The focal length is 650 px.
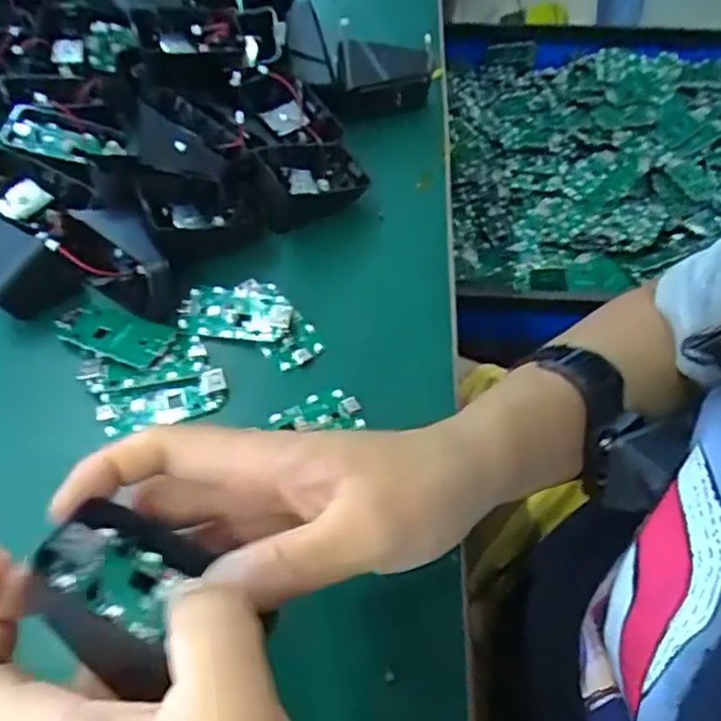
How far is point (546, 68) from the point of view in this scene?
838mm

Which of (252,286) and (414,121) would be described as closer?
(252,286)

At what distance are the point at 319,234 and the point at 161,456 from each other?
0.737 ft

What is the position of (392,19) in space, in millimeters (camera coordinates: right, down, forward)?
(34, -363, 697)

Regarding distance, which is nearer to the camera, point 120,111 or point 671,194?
point 120,111

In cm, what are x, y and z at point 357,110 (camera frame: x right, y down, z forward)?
(-0.2, -17.7, 46.2)

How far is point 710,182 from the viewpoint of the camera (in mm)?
693

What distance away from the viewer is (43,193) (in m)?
0.398

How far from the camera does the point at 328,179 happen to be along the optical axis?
419mm

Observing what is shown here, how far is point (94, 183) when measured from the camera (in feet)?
1.278

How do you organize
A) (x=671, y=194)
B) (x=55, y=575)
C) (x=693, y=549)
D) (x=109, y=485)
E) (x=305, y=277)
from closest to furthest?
(x=55, y=575) < (x=109, y=485) < (x=693, y=549) < (x=305, y=277) < (x=671, y=194)

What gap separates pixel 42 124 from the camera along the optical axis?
0.421 m

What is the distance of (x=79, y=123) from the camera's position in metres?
0.428

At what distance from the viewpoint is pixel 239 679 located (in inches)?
6.29

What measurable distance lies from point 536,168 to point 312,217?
1.334 ft

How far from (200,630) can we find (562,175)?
65.8 centimetres

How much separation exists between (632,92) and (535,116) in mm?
118

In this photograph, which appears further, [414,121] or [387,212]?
[414,121]

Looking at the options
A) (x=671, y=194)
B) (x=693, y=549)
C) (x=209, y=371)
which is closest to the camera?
(x=693, y=549)

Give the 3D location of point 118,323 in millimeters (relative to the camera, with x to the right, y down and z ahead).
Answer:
(-133, -20, 360)

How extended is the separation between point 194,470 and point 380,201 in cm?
25.1

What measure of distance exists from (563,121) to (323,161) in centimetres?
45.4

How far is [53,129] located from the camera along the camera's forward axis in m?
0.421
